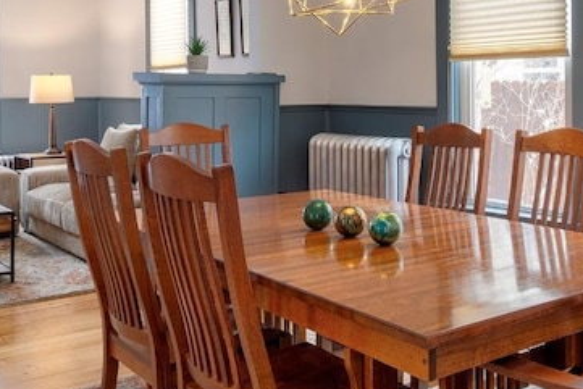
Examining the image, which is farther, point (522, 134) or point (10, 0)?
point (10, 0)

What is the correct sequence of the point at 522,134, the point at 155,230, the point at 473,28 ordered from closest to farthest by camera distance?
the point at 155,230 → the point at 522,134 → the point at 473,28

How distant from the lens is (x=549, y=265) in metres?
1.87

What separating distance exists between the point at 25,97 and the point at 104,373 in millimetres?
5775

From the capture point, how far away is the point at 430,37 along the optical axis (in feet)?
13.4

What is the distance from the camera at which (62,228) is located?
5644mm

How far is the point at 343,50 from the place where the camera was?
15.5 ft

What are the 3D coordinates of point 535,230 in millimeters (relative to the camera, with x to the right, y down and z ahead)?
(752, 110, 2324)

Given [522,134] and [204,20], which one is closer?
[522,134]

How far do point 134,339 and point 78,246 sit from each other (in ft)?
11.4

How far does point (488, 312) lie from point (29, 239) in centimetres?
537

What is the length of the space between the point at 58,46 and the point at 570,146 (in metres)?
6.25

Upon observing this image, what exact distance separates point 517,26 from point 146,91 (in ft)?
6.80

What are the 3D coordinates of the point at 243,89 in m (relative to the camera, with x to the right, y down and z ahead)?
(-0.28, -0.62, 4.52)

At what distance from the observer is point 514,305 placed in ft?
5.04

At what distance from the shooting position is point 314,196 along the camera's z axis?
118 inches

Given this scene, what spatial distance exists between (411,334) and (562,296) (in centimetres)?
41

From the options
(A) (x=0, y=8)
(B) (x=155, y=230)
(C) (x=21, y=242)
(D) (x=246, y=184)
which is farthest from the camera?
(A) (x=0, y=8)

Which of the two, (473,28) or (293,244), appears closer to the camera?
(293,244)

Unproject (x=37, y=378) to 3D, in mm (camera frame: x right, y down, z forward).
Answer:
(-1066, 775, 3321)

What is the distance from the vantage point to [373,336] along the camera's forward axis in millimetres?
1502

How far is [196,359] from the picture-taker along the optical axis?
187cm

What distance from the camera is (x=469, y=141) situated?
293cm
